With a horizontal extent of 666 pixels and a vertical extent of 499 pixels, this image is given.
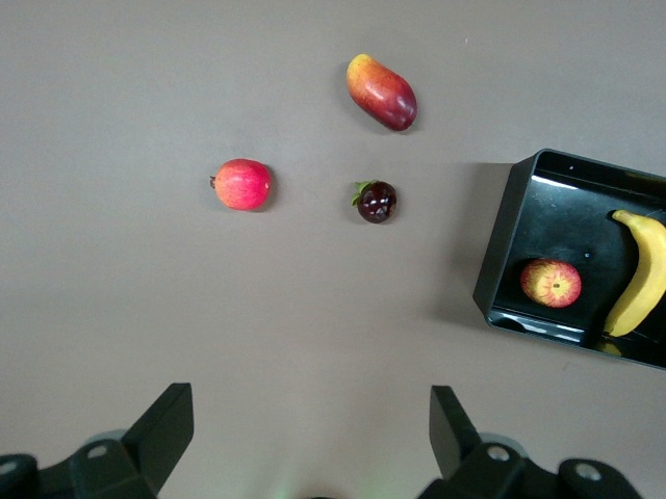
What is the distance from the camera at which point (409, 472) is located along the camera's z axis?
68.8 centimetres

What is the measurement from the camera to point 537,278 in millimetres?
566

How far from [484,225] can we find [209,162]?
0.437 metres

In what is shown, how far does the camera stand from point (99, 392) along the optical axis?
2.297 ft

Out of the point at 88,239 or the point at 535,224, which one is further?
the point at 88,239

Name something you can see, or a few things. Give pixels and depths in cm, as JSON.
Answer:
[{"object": "banana", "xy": [641, 276], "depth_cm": 59.4}, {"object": "apple", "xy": [551, 283], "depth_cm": 56.1}, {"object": "box", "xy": [501, 261], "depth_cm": 53.7}]

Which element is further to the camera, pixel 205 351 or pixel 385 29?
pixel 205 351

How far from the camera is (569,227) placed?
0.613 meters

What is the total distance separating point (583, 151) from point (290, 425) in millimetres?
638

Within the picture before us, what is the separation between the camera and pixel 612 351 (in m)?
0.570

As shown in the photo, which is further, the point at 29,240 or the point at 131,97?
the point at 29,240

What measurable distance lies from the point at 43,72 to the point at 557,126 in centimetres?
78.9

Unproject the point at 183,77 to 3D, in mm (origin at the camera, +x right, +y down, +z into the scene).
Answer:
(-233, -270, 611)

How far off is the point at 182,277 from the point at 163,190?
14.2 cm

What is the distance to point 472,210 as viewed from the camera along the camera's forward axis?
24.31 inches

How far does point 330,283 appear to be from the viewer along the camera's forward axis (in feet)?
2.119

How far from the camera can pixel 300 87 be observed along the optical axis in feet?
1.981

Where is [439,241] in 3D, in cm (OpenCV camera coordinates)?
(16.0, -1.9, 62.7)
